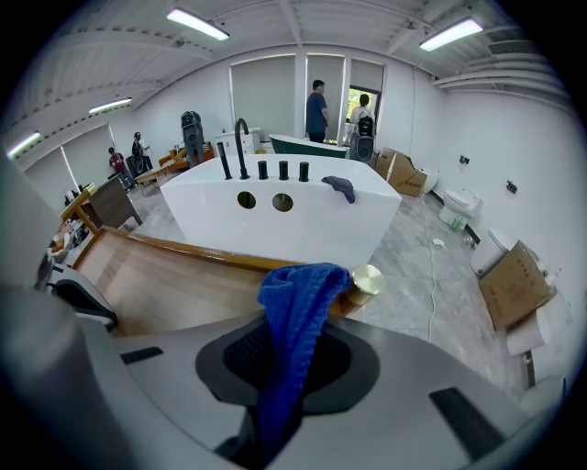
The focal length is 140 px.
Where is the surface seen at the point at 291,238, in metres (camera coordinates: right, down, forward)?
(0.004, -0.027, 0.853)

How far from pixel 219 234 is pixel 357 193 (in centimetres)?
91.3

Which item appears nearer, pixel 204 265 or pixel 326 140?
pixel 204 265

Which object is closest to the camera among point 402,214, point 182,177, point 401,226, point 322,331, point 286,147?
point 322,331

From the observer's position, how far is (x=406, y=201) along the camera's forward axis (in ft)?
6.04

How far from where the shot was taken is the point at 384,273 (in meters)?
0.93

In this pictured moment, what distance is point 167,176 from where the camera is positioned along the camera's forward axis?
2.69 metres

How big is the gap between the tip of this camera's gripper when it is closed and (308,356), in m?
0.05

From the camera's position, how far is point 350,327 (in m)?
0.07

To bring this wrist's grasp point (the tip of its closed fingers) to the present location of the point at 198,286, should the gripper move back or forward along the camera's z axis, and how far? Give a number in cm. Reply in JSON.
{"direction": "forward", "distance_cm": 2.9}

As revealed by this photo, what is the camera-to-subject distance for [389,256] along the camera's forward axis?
104.1 centimetres

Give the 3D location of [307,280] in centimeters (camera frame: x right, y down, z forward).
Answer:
(1.0, 2.3, 8.3)

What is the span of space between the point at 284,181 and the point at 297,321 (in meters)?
0.65

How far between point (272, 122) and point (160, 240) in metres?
3.80

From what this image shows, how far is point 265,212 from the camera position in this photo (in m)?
0.76

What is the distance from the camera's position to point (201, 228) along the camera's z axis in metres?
0.93

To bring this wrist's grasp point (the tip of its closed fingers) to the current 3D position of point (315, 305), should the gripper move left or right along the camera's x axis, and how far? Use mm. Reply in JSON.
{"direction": "right", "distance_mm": 21}

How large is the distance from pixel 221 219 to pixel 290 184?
1.689ft

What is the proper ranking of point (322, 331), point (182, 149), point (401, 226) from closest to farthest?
point (322, 331) < point (401, 226) < point (182, 149)

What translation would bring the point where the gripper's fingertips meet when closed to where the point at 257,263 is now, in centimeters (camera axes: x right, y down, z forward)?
(-2.8, -3.1, 3.6)

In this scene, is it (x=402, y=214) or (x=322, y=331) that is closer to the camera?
(x=322, y=331)

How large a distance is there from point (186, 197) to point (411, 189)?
3196mm

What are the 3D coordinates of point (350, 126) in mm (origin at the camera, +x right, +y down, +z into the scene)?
(1370, -2649, 2474)

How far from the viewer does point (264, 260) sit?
144mm

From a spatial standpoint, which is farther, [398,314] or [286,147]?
[286,147]

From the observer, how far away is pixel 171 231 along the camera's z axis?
1260mm

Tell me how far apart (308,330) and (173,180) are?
1.21 metres
